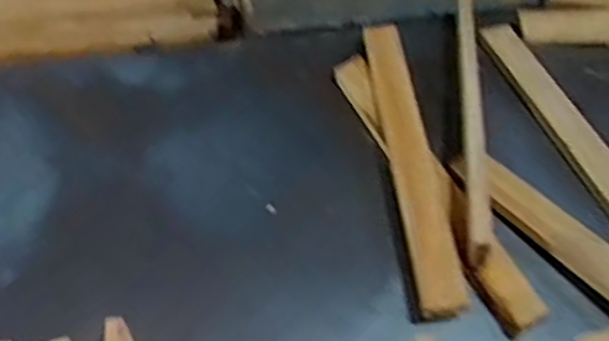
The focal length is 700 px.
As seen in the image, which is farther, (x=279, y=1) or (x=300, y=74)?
(x=279, y=1)

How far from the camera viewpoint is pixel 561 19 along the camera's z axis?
1.194 m

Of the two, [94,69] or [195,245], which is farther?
[94,69]

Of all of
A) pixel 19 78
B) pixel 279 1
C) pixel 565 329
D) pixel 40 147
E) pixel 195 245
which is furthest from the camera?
pixel 279 1

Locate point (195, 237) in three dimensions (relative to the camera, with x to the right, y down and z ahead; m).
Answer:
(-0.139, 0.086, 0.901)

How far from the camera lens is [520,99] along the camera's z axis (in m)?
1.058

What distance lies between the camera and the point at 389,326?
0.804 m

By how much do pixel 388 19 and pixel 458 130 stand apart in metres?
0.313

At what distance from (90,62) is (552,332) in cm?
79.4

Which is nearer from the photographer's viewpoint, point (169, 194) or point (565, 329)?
point (565, 329)

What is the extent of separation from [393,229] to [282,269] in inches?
6.04

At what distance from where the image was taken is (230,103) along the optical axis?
3.538 feet

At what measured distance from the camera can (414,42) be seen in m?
1.114

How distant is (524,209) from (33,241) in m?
0.620

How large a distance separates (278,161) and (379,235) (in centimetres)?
19.0

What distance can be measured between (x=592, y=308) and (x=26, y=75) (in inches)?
34.98

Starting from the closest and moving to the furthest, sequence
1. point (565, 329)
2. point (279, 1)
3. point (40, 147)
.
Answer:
point (565, 329), point (40, 147), point (279, 1)

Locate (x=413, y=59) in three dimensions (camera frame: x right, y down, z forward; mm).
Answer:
(168, -171, 1091)

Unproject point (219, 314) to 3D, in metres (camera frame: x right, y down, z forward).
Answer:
(-0.100, 0.169, 0.825)

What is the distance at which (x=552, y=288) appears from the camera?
2.734ft

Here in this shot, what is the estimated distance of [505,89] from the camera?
3.523ft

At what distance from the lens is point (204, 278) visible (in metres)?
0.859

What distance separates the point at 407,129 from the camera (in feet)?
3.245
